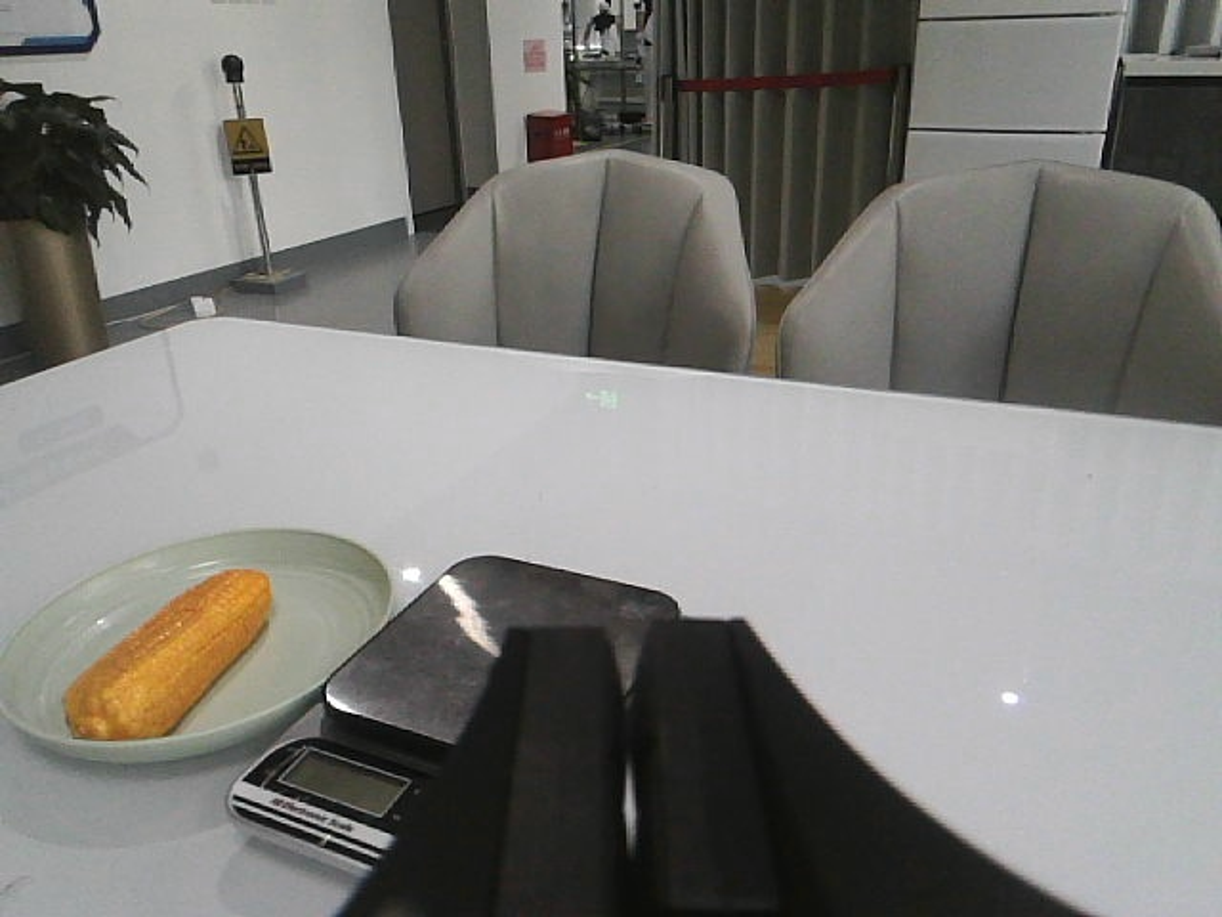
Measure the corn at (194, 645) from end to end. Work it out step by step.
Physical size ≈ 12.0 cm
Edge pixels: (83, 737), (269, 585)
Size in pixels = sqrt((269 - 83)^2 + (737 - 585)^2) = 240 px
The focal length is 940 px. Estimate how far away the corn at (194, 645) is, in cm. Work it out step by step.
Distance from the camera = focal length * physical size / size in pixels = 940 * 12.0 / 240 = 47.0 cm
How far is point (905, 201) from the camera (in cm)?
112.6
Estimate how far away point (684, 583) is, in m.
0.582
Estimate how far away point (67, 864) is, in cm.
39.2
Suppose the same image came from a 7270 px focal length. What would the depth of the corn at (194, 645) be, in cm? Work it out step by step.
Distance from the camera = focal length * physical size / size in pixels = 7270 * 12.0 / 240 = 363.5 cm
